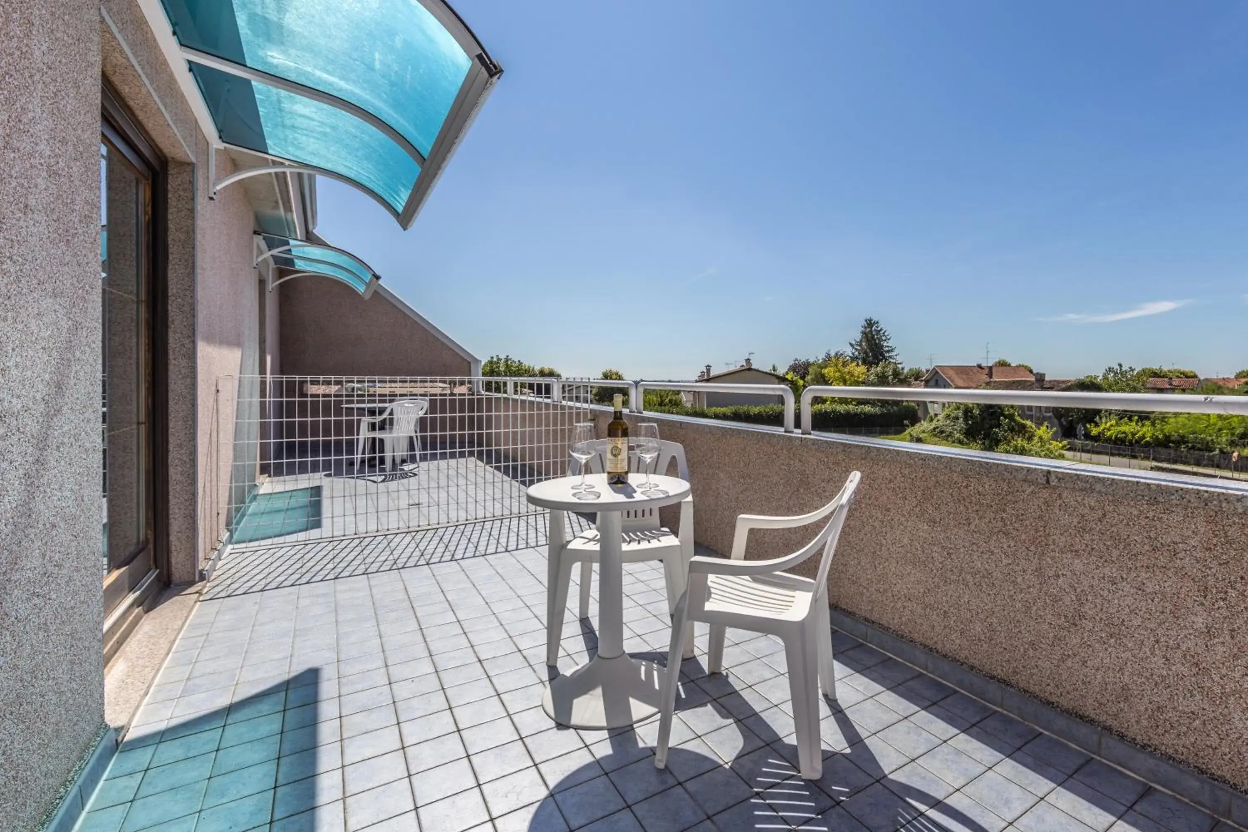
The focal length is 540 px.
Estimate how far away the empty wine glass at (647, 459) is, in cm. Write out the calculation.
Edge pixels: (648, 422), (648, 490)
Actual span ≈ 34.2 cm
Apparent span = 490 − 422 = 68 px
Depth = focal length × actual span ÷ apparent span = 540 × 34.2 ÷ 68 = 271.6 cm
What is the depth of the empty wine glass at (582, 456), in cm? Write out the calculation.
Edge pixels: (581, 422), (586, 499)
Actual span ≈ 38.7 cm
Apparent span = √((586 − 581)² + (499 − 422)²) = 77 px
Depth = focal length × actual span ÷ apparent span = 540 × 38.7 ÷ 77 = 271.4 cm
